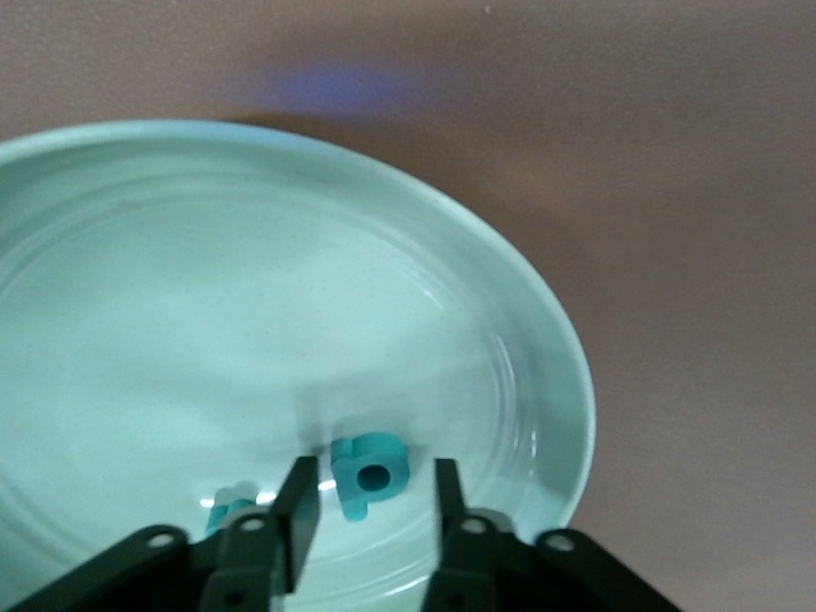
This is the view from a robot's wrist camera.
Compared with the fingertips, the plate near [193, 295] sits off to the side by 4.6 cm to the left.
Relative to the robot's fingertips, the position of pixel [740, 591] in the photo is lower.
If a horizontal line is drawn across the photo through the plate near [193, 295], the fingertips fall below it.
